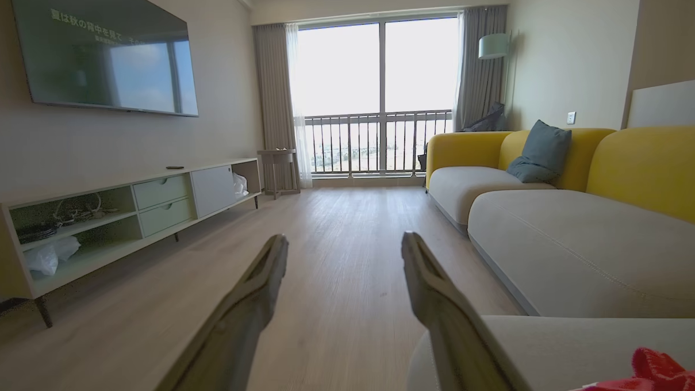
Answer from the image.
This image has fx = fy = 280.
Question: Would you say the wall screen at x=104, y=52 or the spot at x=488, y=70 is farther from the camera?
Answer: spot at x=488, y=70

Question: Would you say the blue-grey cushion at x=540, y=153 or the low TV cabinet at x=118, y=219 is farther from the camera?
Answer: blue-grey cushion

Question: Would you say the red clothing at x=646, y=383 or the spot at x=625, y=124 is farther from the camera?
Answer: spot at x=625, y=124

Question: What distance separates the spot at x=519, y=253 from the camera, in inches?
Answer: 41

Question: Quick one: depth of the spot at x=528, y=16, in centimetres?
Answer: 298

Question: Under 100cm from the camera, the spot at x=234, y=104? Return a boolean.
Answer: False

